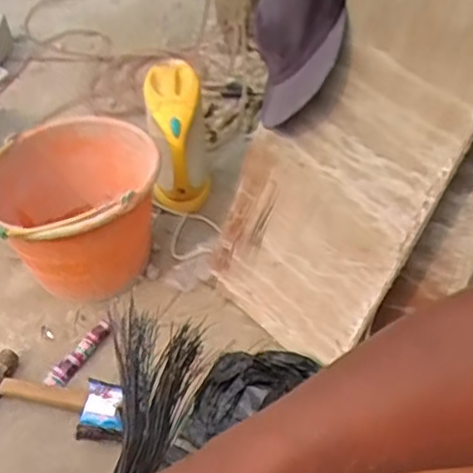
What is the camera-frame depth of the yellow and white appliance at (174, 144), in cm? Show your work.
Opposite edges: (168, 59), (184, 213)
Actual size across the view ≈ 30.9 cm
Size in pixels = √((184 - 168)² + (213 - 59)²) = 155 px
Focal length ≈ 660 px
Depth = focal length × actual size / size in pixels = 660 × 30.9 / 155 = 131.6 cm
